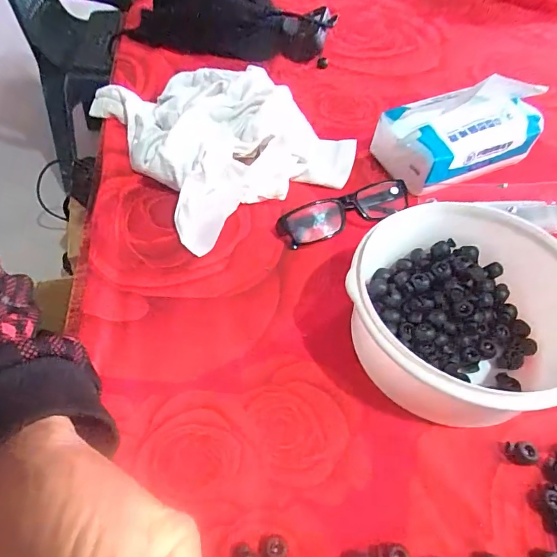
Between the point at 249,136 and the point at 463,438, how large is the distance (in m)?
0.330

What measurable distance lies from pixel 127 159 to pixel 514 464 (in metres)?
0.450

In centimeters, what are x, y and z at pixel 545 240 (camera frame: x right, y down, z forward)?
(19.7, -2.8, 31.5)

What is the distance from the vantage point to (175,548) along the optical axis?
0.556 ft

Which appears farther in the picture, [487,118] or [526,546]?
[487,118]

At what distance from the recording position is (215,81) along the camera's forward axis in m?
0.500

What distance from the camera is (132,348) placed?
0.322m

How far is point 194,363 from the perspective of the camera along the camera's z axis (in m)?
0.318

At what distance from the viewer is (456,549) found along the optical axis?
245mm

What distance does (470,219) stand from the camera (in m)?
0.336

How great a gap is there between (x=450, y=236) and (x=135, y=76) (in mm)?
528

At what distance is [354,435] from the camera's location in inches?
11.52

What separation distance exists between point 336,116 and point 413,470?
1.384 ft

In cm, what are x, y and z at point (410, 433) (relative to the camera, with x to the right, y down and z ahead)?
(9.3, 11.0, 29.3)

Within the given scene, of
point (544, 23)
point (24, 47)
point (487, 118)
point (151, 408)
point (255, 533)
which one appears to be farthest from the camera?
point (24, 47)

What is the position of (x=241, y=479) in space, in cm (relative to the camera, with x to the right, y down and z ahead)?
(-2.4, 13.0, 26.7)

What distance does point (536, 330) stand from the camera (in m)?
0.330

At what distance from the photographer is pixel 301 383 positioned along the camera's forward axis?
0.313 metres

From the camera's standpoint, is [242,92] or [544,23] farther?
[544,23]

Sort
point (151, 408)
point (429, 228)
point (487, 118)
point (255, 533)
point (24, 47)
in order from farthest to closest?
point (24, 47), point (487, 118), point (429, 228), point (151, 408), point (255, 533)

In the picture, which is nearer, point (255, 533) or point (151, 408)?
point (255, 533)

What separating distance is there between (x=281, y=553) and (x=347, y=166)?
37.6 centimetres

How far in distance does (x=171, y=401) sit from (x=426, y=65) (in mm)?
607
